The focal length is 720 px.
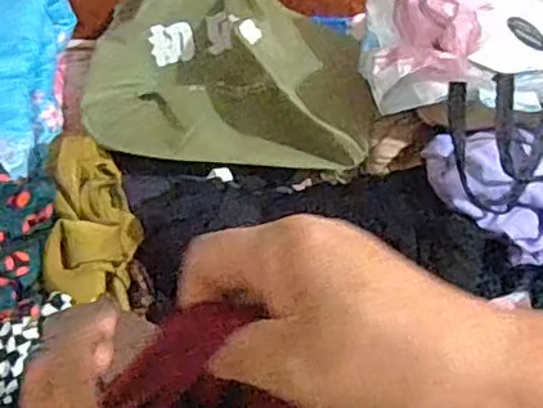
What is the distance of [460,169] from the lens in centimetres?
92.0

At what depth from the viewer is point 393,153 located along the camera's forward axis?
1.06 meters

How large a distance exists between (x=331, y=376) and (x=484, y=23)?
87.4cm

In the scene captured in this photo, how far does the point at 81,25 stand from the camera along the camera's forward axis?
1.29 metres

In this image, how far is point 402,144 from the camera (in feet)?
3.47

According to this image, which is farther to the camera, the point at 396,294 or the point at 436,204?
the point at 436,204

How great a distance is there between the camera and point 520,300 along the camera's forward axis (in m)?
0.95

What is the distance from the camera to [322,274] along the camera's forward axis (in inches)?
9.26

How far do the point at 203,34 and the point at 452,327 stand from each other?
1.07 meters

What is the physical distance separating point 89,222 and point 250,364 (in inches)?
29.42

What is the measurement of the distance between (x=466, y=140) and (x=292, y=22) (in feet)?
1.39

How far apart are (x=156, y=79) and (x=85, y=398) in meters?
0.95

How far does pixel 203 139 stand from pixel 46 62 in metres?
0.32

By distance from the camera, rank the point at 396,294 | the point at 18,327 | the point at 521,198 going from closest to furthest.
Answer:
1. the point at 396,294
2. the point at 18,327
3. the point at 521,198

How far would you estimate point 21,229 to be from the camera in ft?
3.15

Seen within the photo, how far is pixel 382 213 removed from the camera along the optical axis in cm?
99.4

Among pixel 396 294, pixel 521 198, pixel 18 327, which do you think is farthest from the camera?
pixel 521 198

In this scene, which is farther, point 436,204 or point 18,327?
point 436,204

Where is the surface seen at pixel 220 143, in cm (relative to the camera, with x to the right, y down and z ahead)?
(-7.7, -9.2, 107.1)

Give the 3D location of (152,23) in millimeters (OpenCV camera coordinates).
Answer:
(-209, -317, 1233)

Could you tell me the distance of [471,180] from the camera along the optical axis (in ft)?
3.08

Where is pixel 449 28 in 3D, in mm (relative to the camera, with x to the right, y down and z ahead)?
(251, -249, 1011)
